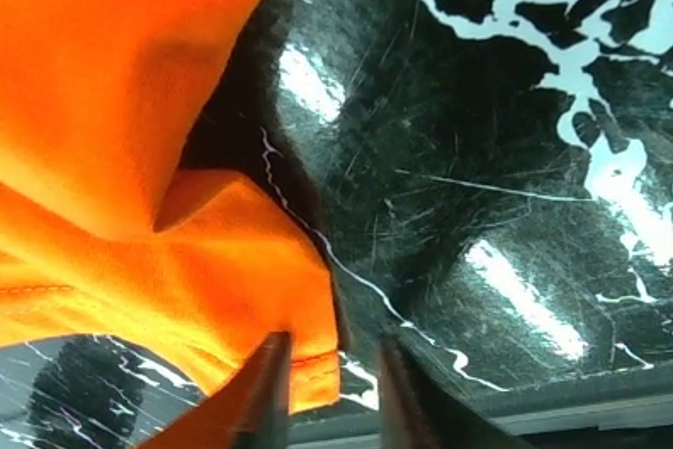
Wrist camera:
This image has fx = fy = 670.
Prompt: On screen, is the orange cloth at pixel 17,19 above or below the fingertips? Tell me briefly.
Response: The orange cloth at pixel 17,19 appears above the fingertips in the camera image.

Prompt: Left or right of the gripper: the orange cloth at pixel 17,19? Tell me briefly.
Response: Left, no doubt.

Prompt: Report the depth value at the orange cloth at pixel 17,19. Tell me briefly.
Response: Roughly 9.5 centimetres.

